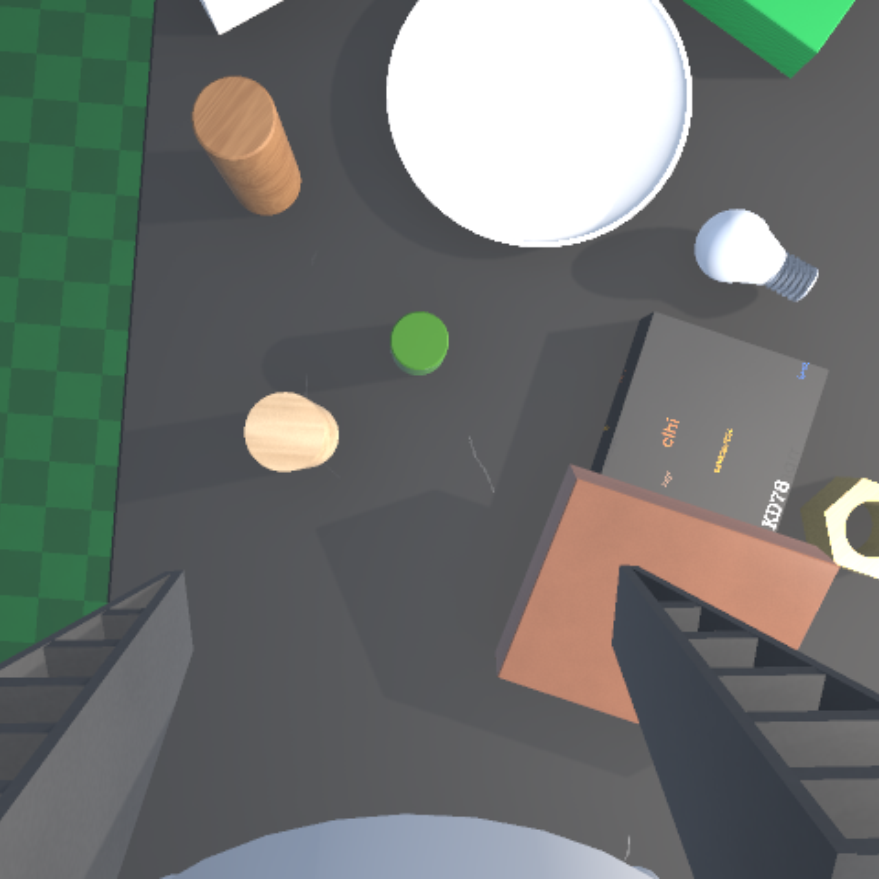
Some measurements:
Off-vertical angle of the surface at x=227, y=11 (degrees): 0°
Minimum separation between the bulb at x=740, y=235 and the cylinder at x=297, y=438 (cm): 17.4 centimeters
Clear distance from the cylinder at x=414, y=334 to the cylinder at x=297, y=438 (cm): 3.7 centimeters
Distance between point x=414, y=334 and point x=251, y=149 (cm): 9.5 centimeters
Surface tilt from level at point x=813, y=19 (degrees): 0°
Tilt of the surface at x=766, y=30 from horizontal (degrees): 89°
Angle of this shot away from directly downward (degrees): 3°
